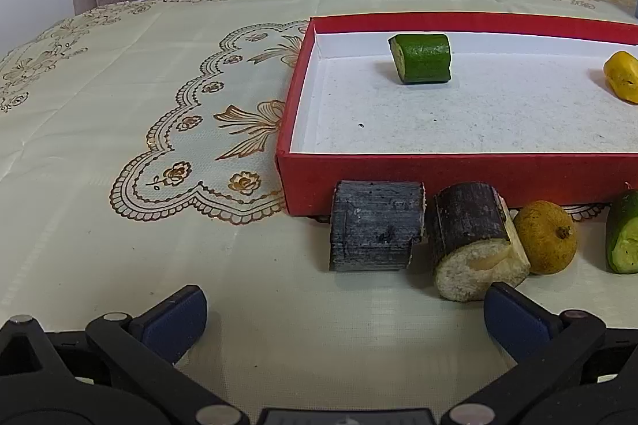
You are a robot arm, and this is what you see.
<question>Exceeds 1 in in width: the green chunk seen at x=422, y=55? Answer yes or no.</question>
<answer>yes</answer>
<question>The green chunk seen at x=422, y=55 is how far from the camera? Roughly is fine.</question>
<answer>27 cm</answer>
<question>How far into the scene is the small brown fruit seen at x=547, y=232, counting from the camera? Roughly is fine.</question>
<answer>15 cm</answer>
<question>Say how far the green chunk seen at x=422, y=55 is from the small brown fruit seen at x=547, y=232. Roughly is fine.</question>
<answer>15 cm</answer>
